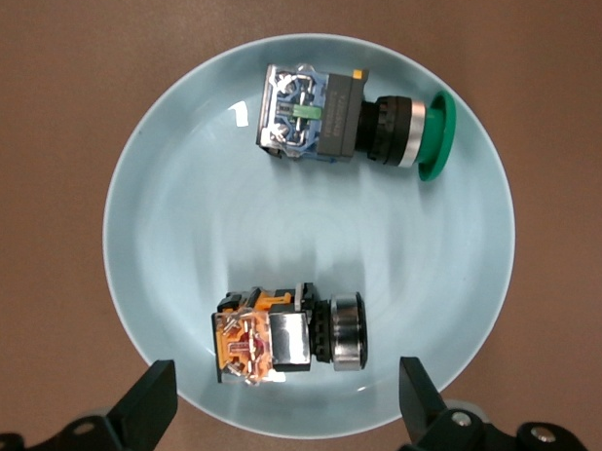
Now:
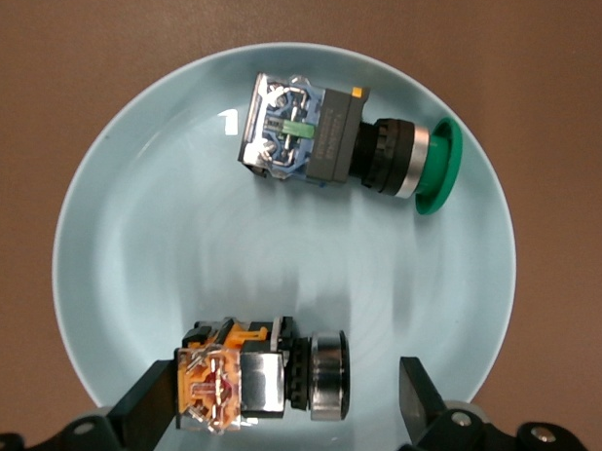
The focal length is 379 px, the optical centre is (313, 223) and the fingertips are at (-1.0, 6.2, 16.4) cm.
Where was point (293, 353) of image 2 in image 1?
[315, 312]
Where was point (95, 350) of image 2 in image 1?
[144, 321]
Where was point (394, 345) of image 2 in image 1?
[406, 303]
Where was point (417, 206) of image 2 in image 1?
[420, 174]
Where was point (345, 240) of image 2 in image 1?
[356, 210]
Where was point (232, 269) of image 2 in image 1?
[256, 243]
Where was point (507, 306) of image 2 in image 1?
[507, 261]
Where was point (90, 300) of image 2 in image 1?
[136, 279]
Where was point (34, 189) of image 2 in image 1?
[79, 185]
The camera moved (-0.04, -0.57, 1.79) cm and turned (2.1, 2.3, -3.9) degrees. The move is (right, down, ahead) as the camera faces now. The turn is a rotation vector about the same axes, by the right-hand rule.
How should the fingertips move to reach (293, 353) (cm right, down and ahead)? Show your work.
Same point in image 1: (315, 312)
Lens distortion: small
Without the rotation = (315, 312) rotated by (-2.1, -2.3, 3.9) degrees = (293, 326)
Parallax in y = 326 − 353 = -27 px
Pixels from centre = 326 − 223 = 103 px
Depth = (focal length × move down − pixels from centre × move ahead) / parallax = (379 × (-0.57) − 103 × 1.79) / (-27) = (-216.03 − 184.37) / (-27) = -400.4 / (-27) = 14.8 cm
Right of the camera = (x − centre x) × depth / focal length = (293 − 313) × 14.8 / 379 = -0.8 cm
Down from the camera = (y − centre y) × depth / focal length = (353 − 223) × 14.8 / 379 = 5.1 cm
Offset = (right, down, depth) − fingertips = (-0.8, 5.1, 14.8) − (-1.0, 6.2, 16.4) = (0.2, -1.1, -1.6) cm
If I closed now, would that point be between the fingertips? maybe
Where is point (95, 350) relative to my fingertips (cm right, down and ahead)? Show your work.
Same point in image 1: (144, 321)
Lens distortion: small
Without the rotation = (144, 321) rotated by (-2.1, -2.3, 3.9) degrees = (117, 325)
Parallax in y = 325 − 350 = -25 px
Pixels from centre = 325 − 223 = 102 px
Depth = (focal length × move down − pixels from centre × move ahead) / parallax = (379 × (-0.57) − 102 × 1.79) / (-25) = (-216.03 − 182.58) / (-25) = -398.61 / (-25) = 15.9 cm
Right of the camera = (x − centre x) × depth / focal length = (95 − 313) × 15.9 / 379 = -9.1 cm
Down from the camera = (y − centre y) × depth / focal length = (350 − 223) × 15.9 / 379 = 5.3 cm
Offset = (right, down, depth) − fingertips = (-9.1, 5.3, 15.9) − (-1.0, 6.2, 16.4) = (-8.1, -0.9, -0.5) cm
If I closed now, would that point be between the fingertips? no
